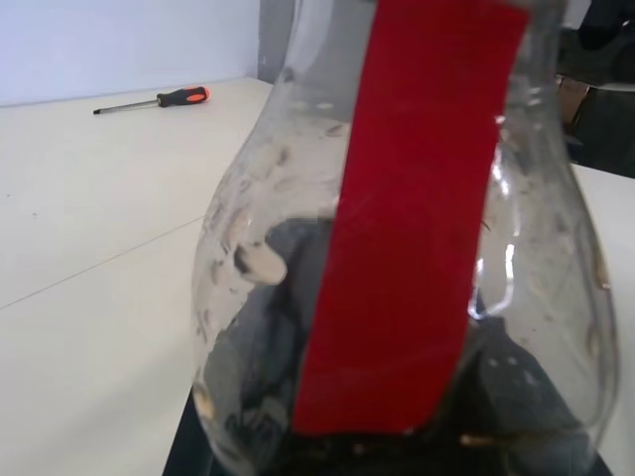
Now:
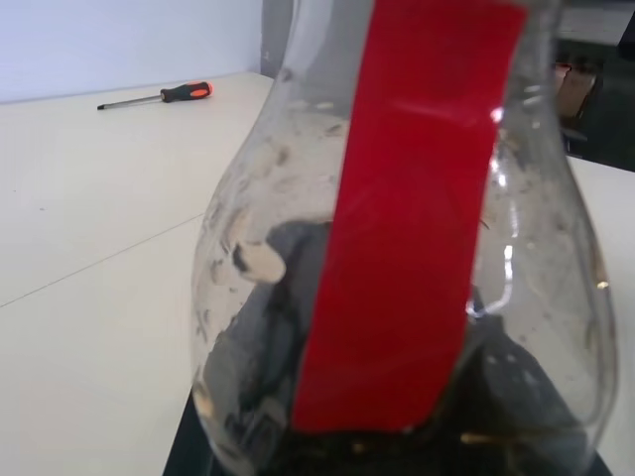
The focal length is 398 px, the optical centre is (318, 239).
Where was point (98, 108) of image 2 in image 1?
[94, 113]
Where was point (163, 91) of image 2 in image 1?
[159, 96]
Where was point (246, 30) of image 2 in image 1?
[243, 35]
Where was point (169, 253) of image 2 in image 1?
[163, 259]
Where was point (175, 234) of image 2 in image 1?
[169, 240]
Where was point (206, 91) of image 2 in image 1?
[203, 96]
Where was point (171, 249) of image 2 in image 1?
[165, 255]
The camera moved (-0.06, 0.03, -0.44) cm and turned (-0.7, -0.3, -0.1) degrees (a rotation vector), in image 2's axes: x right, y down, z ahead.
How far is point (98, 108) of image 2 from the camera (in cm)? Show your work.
In image 1: (94, 113)
Lens distortion: small
With the camera's turn undone = (94, 113) rotated by (0.7, 0.3, 0.1) degrees = (96, 108)
Shift in x = 96 − 98 = -2 px, too small to triangulate
Depth ≈ 55.1 cm
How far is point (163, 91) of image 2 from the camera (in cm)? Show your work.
In image 1: (159, 96)
Lens distortion: small
With the camera's turn undone = (159, 96) rotated by (0.7, 0.3, 0.1) degrees = (161, 91)
Shift in x = 161 − 163 = -2 px, too small to triangulate
Depth ≈ 60.3 cm
